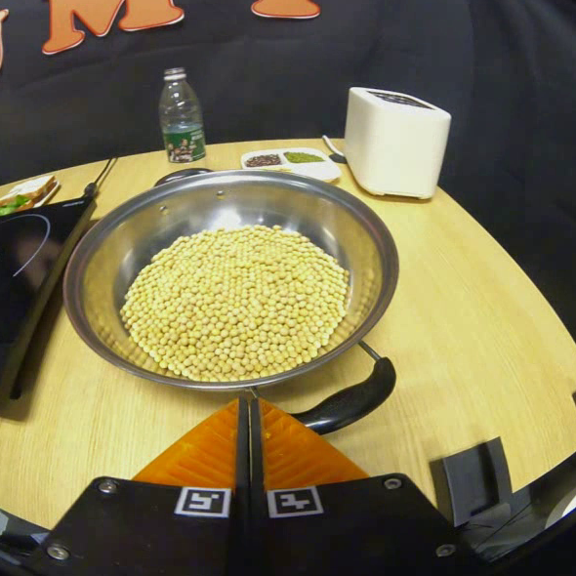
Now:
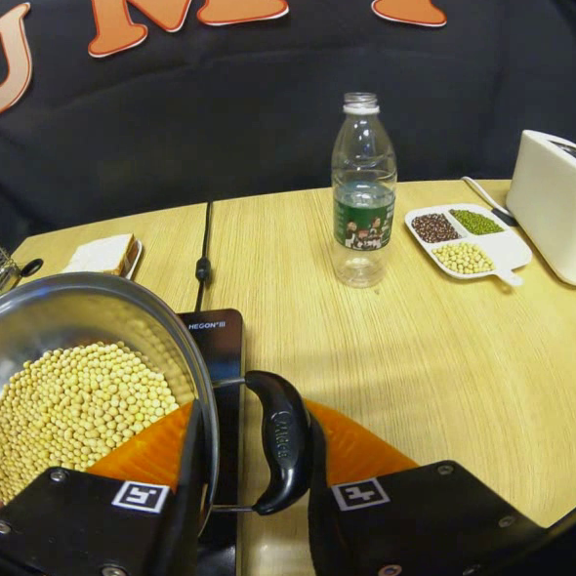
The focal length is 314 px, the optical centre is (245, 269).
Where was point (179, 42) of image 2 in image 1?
[105, 43]
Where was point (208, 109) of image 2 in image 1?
[118, 90]
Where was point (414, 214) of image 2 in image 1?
[252, 154]
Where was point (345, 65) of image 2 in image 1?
[223, 54]
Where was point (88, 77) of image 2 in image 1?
[42, 66]
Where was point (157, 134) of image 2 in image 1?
[82, 109]
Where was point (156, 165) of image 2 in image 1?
[80, 132]
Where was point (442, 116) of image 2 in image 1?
[312, 89]
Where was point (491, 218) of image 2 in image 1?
[321, 156]
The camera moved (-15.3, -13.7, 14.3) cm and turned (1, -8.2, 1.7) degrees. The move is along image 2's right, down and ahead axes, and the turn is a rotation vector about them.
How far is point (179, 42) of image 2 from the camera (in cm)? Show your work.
In image 1: (105, 43)
Lens distortion: too large to triangulate
Depth by eye ≈ 36.7 cm
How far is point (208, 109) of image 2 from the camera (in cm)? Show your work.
In image 1: (118, 90)
Lens distortion: too large to triangulate
Depth by eye ≈ 46.2 cm
